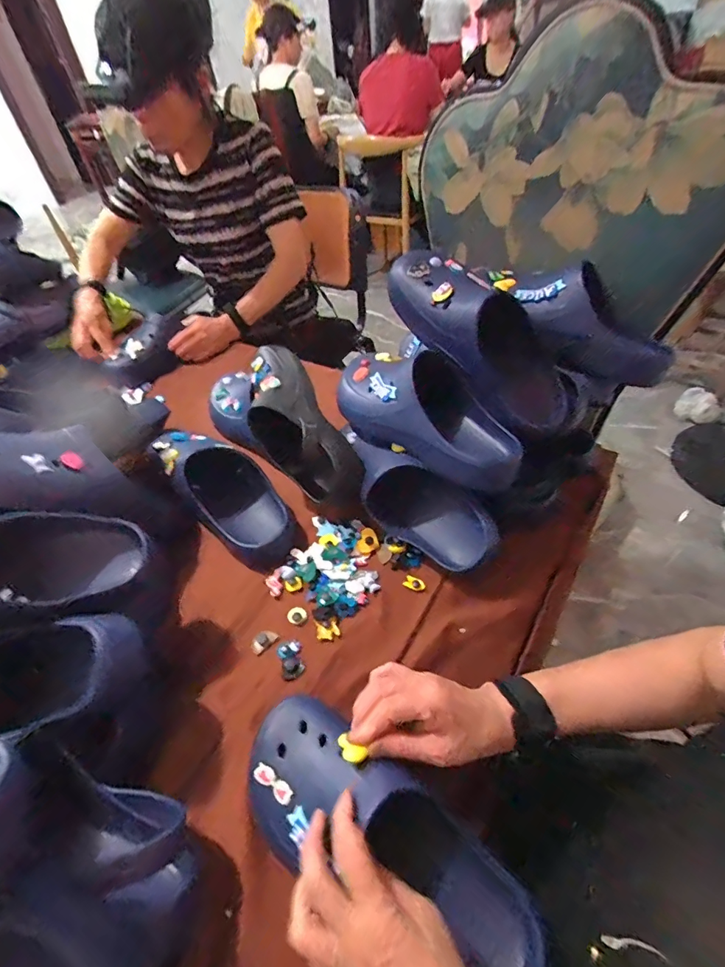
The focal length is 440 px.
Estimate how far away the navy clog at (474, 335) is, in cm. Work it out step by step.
Endpoints: (403, 254), (575, 429)
Real size ≈ 31.6 cm
Apparent size = √((575 - 403)² + (429 - 254)²) = 245 px
Distance from the camera = focal length · real size / apparent size = 440 · 31.6 / 245 = 56.8 cm
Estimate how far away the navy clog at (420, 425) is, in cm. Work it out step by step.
Endpoints: (345, 369), (524, 456)
Real size ≈ 26.1 cm
Apparent size = √((524 - 345)² + (456 - 369)²) = 199 px
Distance from the camera = focal length · real size / apparent size = 440 · 26.1 / 199 = 57.7 cm
